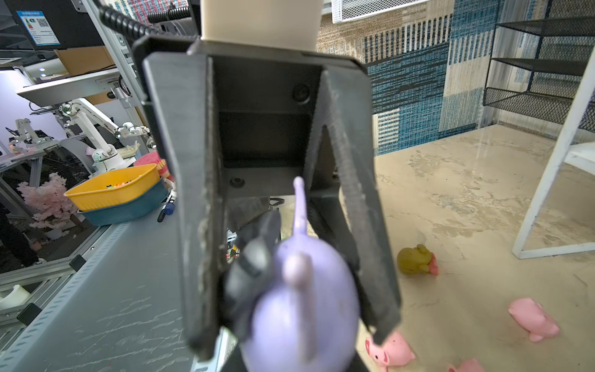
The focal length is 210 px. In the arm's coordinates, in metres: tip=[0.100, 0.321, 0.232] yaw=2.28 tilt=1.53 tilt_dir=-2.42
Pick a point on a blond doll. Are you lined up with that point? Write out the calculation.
Blond doll: at (414, 259)
Going straight down, the gripper lands: below the picture
Gap right in the picture ≈ 0.147 m
Gap up in the picture ≈ 0.162 m
Picture right, in the arm's axes = (cos(yaw), sin(yaw)) = (cos(2.28), sin(2.28)) = (-0.651, 0.759)
Picture up, in the arm's axes = (-sin(yaw), cos(yaw)) = (-0.759, -0.651)
Move = gap right × picture right + gap up × picture up = 0.147 × (-0.651, 0.759) + 0.162 × (-0.759, -0.651) = (-0.219, 0.006) m
New position = tip + move = (0.100, 0.321) + (-0.219, 0.006) = (-0.119, 0.327) m
Distance to move = √((-0.219)² + 0.006²) = 0.219 m
Lined up (within 0.02 m)? 0.219 ≥ 0.02, so no
